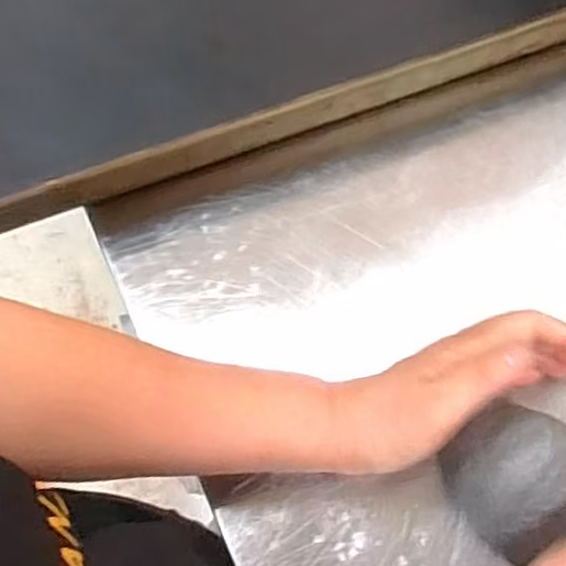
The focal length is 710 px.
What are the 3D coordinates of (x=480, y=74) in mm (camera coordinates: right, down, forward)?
(141, -149, 497)

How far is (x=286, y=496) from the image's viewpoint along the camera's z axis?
1.298ft

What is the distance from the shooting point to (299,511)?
1.280ft

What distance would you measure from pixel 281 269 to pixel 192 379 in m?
0.136

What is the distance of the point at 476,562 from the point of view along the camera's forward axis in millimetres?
360

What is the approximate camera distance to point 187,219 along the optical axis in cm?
48.1

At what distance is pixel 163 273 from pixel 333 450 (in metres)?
0.185

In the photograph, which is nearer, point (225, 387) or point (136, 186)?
point (225, 387)

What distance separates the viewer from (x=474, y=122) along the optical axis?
48.3cm

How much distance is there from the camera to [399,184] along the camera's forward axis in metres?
0.469

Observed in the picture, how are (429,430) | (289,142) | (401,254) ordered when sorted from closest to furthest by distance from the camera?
(429,430) → (401,254) → (289,142)

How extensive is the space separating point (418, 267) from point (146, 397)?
0.192 m

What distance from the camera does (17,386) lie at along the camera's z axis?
1.035ft

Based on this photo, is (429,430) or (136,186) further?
(136,186)

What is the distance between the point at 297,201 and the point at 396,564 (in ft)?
0.770

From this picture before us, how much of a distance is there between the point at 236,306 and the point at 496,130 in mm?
213

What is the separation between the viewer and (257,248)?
18.19 inches

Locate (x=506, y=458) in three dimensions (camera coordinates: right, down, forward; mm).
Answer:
(107, 85, 328)

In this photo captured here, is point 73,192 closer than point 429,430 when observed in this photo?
No

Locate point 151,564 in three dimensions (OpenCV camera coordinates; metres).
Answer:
(-0.056, 0.124, 0.321)

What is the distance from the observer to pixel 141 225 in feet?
1.589

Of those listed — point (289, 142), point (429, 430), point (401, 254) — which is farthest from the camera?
point (289, 142)

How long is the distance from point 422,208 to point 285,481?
19.2cm
